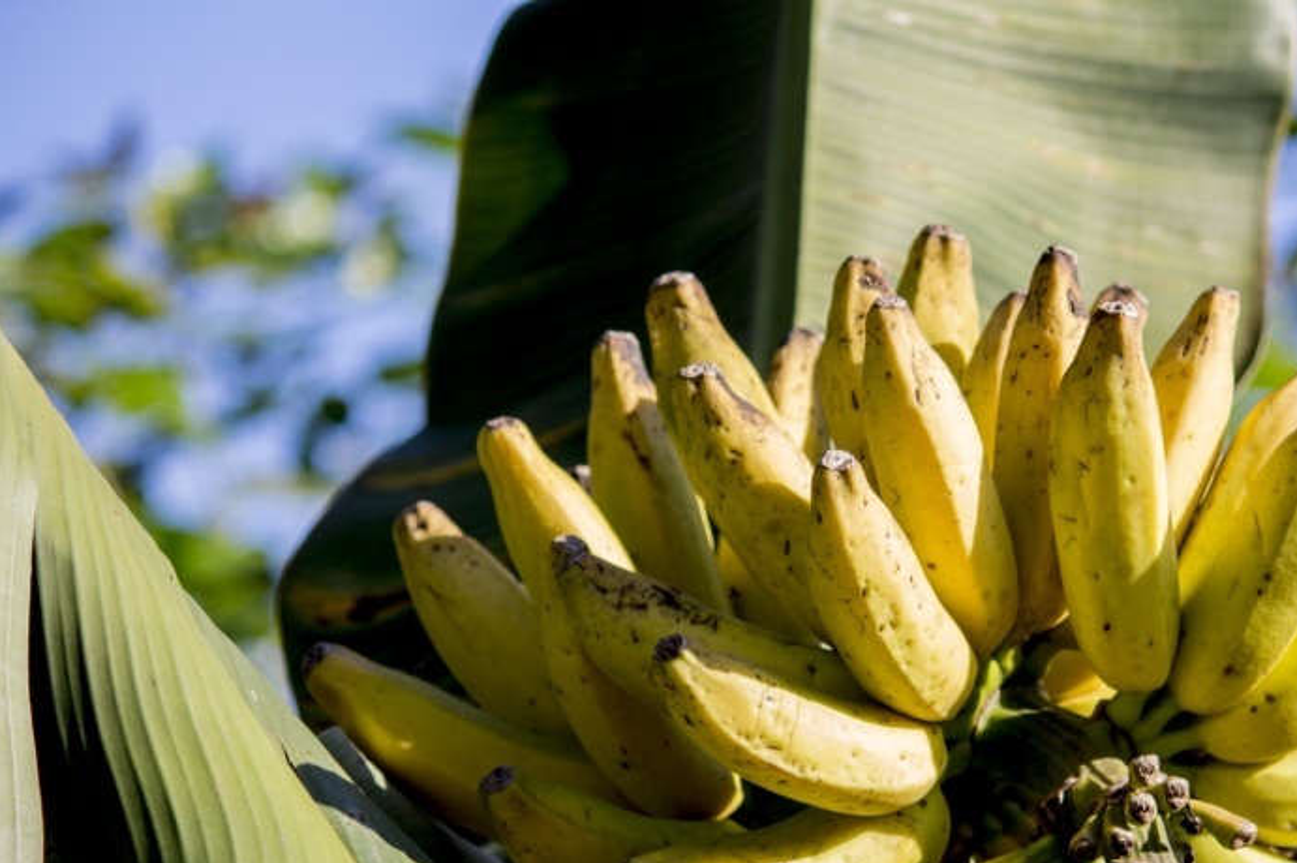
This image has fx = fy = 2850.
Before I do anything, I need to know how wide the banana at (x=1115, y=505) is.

0.038 metres

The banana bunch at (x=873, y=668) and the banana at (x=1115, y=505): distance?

0.097 metres

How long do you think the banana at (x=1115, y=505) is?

0.125 metres

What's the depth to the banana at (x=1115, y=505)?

0.939 metres

